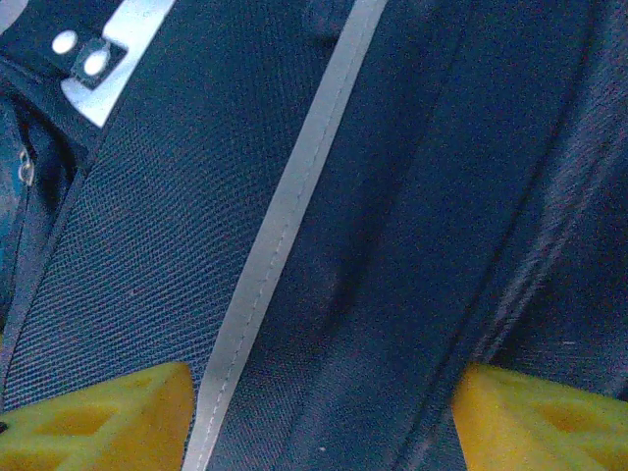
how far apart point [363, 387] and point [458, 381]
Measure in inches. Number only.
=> 0.9
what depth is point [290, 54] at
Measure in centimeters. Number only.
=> 12.3
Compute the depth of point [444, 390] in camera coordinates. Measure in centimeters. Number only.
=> 8.9
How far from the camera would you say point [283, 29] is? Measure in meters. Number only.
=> 0.126
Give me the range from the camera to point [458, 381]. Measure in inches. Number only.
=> 3.4
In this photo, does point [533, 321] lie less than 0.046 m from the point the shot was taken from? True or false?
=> False
